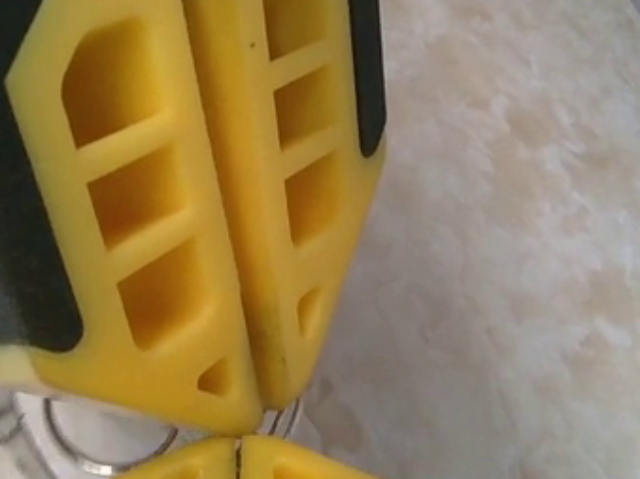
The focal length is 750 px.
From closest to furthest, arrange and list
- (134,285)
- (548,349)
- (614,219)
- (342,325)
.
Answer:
(134,285)
(342,325)
(548,349)
(614,219)

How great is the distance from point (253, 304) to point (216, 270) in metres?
0.013

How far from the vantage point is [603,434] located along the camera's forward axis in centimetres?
44.0

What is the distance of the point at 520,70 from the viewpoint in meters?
0.576

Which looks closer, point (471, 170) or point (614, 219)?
point (471, 170)

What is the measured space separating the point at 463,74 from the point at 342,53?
0.475m

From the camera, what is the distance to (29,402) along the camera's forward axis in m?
0.319

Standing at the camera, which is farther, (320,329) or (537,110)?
(537,110)

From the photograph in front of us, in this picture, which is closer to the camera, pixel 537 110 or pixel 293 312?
pixel 293 312

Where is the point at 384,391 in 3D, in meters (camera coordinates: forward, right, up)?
(0.396, 0.032, -0.078)

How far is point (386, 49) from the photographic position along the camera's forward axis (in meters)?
0.527

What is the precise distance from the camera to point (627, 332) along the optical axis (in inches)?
19.14

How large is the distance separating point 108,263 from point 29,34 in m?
0.023

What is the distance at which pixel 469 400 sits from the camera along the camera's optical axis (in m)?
0.415

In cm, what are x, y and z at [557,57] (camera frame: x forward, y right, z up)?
(60.3, 18.7, 14.5)

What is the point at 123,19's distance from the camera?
0.217 feet

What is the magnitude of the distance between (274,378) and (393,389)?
1.013ft

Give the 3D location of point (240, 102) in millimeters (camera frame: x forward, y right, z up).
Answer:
(82, -9, 15)

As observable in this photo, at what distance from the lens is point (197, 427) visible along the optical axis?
88mm

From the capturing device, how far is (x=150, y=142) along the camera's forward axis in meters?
0.072

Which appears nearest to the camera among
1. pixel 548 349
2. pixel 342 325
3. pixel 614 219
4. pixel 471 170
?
pixel 342 325

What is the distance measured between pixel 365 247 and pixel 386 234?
0.018 m

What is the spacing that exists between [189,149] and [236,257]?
0.020m
